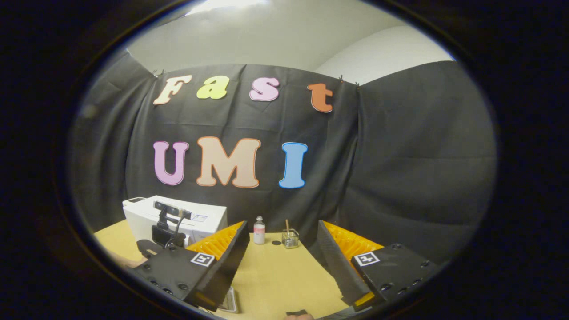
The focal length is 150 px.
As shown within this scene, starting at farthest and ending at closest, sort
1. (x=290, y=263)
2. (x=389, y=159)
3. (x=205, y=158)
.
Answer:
(x=205, y=158), (x=389, y=159), (x=290, y=263)

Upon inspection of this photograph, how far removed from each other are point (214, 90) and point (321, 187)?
1.071 m

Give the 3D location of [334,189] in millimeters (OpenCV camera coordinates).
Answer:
(345, 207, 947)

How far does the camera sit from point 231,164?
2.564 ft

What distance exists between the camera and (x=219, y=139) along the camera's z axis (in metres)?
0.772

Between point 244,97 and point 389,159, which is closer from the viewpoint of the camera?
point 389,159

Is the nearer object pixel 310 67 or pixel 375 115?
pixel 375 115

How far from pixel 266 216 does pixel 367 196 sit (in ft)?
2.131

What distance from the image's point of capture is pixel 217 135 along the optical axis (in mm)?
770

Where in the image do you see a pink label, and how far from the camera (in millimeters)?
(259, 231), 669 millimeters

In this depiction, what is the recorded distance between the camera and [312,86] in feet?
3.082

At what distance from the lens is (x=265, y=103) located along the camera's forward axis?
0.862 metres

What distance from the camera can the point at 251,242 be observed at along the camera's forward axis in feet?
2.236

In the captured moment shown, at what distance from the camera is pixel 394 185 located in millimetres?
594

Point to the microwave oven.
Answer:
(206, 227)

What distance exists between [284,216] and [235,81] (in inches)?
44.46

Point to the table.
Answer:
(275, 275)

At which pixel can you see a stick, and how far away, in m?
(287, 225), 0.755 m

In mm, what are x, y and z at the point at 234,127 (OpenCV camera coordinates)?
(-308, -243, 802)

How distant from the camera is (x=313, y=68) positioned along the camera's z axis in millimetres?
2342

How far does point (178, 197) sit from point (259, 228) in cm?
55.6
